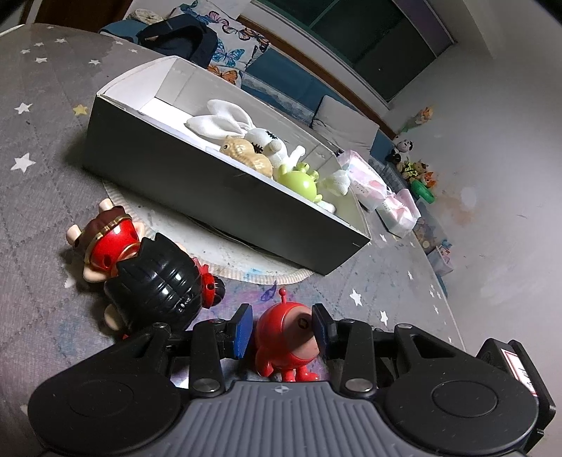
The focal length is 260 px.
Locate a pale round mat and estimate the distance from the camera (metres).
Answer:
(224, 253), 0.226 metres

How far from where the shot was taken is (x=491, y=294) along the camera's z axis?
1537 mm

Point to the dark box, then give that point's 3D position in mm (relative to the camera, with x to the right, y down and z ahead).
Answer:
(218, 190), at (-51, -45, 196)

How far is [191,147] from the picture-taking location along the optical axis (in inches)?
6.45

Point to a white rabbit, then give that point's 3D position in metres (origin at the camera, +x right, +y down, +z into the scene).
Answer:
(245,129), at (-0.048, -0.151, 0.310)

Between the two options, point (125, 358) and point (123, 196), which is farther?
point (123, 196)

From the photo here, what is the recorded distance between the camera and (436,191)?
2091 millimetres

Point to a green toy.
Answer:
(299, 179)

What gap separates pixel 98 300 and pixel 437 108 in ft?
10.11

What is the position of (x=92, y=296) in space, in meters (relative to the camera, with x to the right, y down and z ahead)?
(-0.119, 0.031, 0.130)

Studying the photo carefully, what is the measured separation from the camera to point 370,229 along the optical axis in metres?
0.48

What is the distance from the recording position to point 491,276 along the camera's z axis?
1.57 m

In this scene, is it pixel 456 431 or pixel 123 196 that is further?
pixel 123 196

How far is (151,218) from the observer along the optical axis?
19.5cm

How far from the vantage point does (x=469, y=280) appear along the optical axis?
5.615 feet

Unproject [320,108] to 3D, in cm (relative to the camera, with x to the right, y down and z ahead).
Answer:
(29.4, -110.5, 186.0)

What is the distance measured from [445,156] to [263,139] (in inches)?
97.01

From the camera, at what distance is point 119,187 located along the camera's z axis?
187 mm

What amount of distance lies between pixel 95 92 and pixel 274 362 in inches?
14.27

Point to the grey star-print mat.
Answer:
[42, 148]

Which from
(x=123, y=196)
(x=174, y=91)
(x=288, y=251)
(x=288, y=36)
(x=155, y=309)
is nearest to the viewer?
(x=155, y=309)

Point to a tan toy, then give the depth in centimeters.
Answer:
(245,154), 26.2 centimeters

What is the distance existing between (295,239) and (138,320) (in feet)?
0.54
